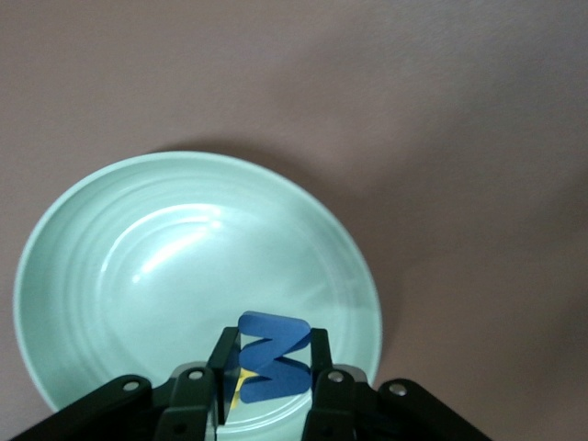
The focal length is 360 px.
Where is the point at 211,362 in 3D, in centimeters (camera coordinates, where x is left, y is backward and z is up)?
(3.1, -12.9, -5.0)

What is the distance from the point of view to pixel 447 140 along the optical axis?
189 millimetres

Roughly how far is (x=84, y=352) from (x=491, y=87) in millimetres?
279

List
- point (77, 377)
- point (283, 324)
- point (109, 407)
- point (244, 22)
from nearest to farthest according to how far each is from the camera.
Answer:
point (109, 407), point (283, 324), point (244, 22), point (77, 377)

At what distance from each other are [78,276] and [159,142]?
0.093 meters

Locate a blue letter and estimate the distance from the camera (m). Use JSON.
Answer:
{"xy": [273, 356], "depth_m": 0.144}

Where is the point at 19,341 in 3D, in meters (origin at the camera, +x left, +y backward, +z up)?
(0.153, -0.195, -0.065)

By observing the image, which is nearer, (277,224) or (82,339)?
(277,224)

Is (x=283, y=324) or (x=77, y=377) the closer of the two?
(x=283, y=324)

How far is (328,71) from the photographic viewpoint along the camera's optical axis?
184 mm

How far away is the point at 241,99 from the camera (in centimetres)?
18.8

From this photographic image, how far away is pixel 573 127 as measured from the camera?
185 millimetres

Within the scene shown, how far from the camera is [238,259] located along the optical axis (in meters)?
0.206

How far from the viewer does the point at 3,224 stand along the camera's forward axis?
0.211m

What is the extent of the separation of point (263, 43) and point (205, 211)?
0.094 m

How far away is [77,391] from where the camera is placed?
0.706 feet

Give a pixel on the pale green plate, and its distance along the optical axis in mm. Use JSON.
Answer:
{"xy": [138, 276], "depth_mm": 211}

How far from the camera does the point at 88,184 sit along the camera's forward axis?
175mm

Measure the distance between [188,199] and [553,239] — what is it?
206 millimetres

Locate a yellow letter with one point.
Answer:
(238, 388)
